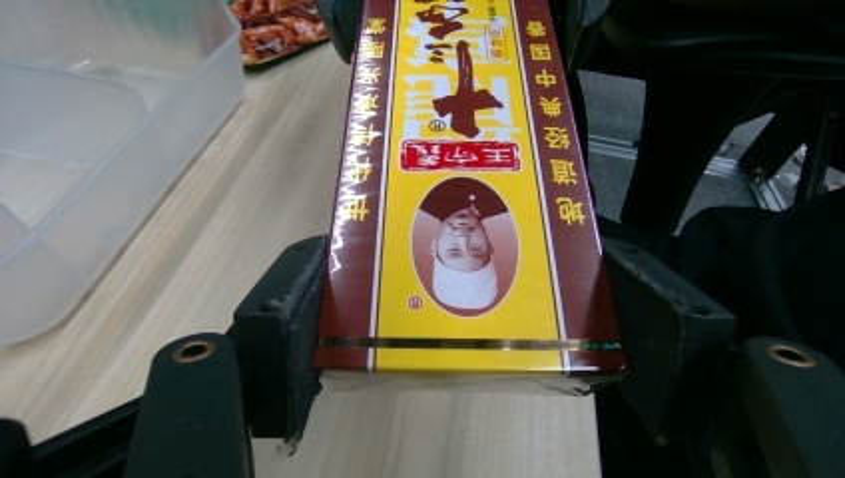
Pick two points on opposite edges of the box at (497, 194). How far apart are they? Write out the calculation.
Actual span ≈ 5.6 cm
Edge pixels: (338, 190), (589, 197)
Apparent span = sqrt((589 - 338)^2 + (197 - 190)^2) = 251 px
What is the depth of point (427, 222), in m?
0.093
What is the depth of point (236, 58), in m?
0.266
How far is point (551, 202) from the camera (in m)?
0.095
